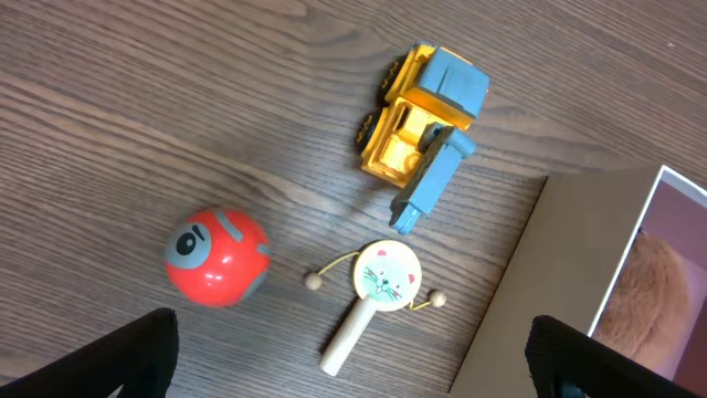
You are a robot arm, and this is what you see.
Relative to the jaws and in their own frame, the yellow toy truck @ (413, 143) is 34 mm to the right, 8 mm up and 139 mm forward.
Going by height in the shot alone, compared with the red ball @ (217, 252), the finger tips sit lower.
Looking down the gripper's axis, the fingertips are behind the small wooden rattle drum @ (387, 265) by 144 mm.
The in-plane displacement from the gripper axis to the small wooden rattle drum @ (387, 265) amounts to 22 mm to the right and 86 mm down.
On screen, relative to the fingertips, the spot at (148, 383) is lower.
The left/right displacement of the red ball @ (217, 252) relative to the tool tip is 77 mm to the left.
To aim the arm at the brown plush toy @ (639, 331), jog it 201 mm to the right and 122 mm down.
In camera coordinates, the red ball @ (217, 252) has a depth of 197 mm.
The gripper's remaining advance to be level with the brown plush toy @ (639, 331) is 115 mm.
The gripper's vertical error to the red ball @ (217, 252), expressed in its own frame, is 40 mm down.
